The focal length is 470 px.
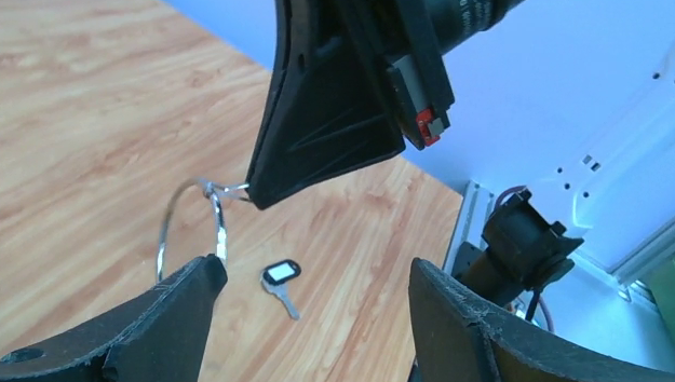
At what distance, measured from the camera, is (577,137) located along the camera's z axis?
75.1 cm

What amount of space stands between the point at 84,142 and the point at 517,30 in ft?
2.006

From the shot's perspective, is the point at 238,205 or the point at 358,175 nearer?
the point at 238,205

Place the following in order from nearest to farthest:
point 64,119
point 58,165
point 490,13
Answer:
point 490,13 < point 58,165 < point 64,119

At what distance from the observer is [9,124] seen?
0.443 m

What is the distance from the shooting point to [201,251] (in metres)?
0.436

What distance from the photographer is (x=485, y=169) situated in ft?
2.705

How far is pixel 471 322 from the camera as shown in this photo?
0.094m

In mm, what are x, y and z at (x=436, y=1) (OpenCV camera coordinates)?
(38, -73, 185)

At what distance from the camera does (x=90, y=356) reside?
0.226 ft

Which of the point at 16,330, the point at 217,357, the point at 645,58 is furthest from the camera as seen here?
the point at 645,58

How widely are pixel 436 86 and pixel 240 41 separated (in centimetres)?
75.3

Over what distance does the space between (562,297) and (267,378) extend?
19.32 inches

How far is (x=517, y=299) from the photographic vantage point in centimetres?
58.9

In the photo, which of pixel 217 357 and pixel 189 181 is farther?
pixel 189 181

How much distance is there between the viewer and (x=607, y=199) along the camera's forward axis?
0.447 meters

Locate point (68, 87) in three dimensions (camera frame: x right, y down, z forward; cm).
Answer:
(-31.1, -11.9, 52.7)

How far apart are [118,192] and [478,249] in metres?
0.465

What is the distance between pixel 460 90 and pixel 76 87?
563 mm

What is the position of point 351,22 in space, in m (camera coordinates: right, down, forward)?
(0.005, -0.063, 0.178)

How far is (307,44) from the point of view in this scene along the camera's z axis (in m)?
0.185

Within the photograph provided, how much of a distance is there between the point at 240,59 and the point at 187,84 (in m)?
0.162

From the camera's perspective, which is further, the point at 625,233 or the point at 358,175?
the point at 625,233
